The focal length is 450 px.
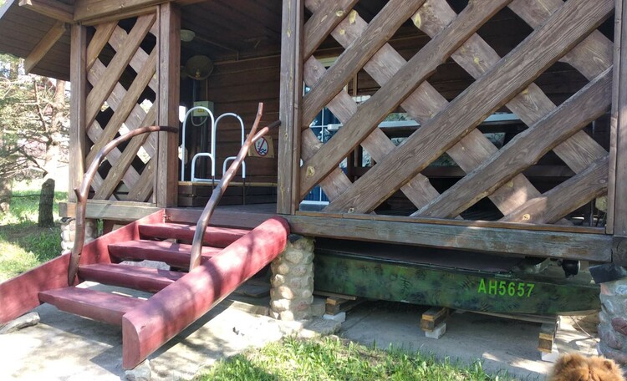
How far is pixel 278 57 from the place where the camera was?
6586 millimetres

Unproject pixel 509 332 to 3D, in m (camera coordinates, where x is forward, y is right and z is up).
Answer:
(3.87, 1.67, -1.21)

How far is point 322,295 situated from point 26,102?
7.91 meters

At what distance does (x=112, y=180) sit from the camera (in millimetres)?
5121

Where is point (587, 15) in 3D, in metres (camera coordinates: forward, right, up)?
(2.79, 1.68, 1.08)

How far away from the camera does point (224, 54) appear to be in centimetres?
703

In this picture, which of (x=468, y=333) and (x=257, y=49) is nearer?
(x=468, y=333)

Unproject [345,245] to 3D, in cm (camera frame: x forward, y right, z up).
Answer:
(435, 31, -52)

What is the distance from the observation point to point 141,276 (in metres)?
3.37

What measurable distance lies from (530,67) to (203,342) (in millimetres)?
2948

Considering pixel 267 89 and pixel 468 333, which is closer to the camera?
pixel 468 333

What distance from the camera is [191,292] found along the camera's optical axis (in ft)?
9.30

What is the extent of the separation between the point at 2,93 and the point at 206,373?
834 cm

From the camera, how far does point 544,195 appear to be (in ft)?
9.53

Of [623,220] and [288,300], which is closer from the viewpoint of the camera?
[623,220]

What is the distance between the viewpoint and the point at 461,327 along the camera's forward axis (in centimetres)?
398

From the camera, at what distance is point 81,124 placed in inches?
209

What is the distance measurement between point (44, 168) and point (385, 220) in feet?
27.2

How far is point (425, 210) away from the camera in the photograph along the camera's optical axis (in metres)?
3.32

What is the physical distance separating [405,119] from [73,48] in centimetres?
409

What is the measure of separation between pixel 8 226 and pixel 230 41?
650cm

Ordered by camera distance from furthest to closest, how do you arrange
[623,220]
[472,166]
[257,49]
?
[257,49], [472,166], [623,220]

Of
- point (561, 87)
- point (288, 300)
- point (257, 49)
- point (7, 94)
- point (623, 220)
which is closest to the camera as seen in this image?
point (623, 220)
